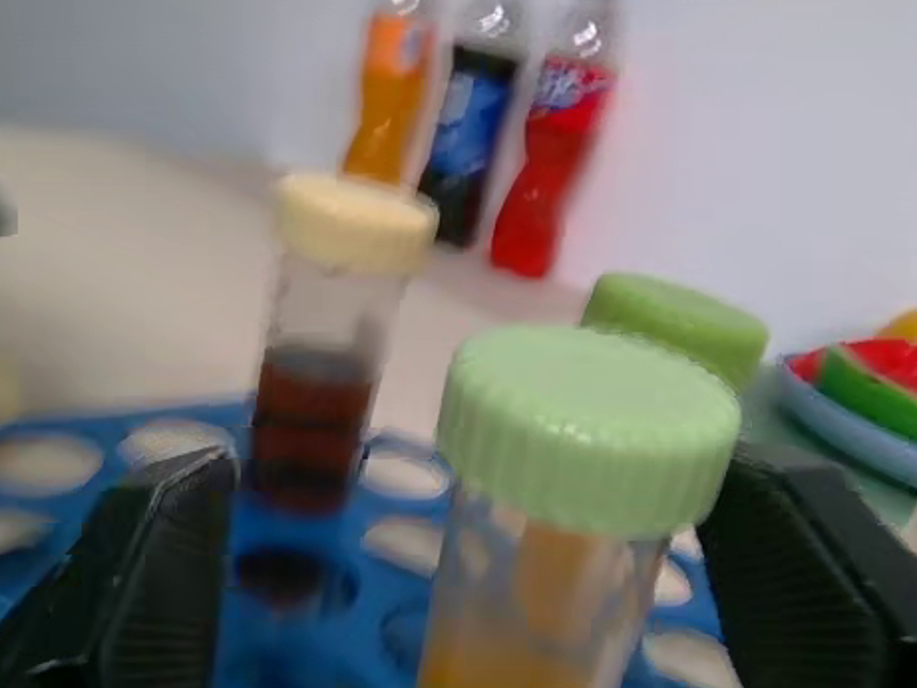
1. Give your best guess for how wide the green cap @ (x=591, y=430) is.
About 3.1 cm, judging by the image.
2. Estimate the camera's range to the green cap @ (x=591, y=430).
Maybe 7.8 cm.
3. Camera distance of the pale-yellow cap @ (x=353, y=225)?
The depth is 15.0 cm.
